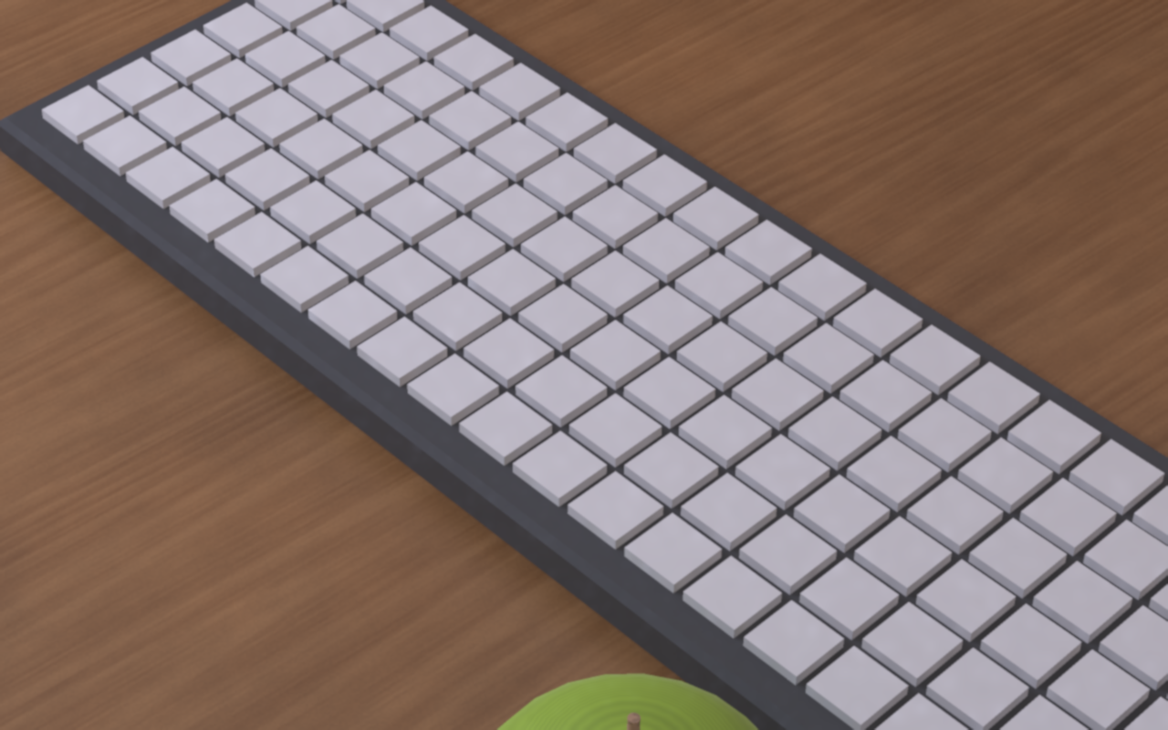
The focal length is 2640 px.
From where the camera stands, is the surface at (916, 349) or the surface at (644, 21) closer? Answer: the surface at (916, 349)
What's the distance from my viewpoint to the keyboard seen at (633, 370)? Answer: ~66.1 cm
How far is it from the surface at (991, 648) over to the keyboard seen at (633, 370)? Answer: ~12.0 cm
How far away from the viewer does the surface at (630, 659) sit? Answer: ~61.5 cm
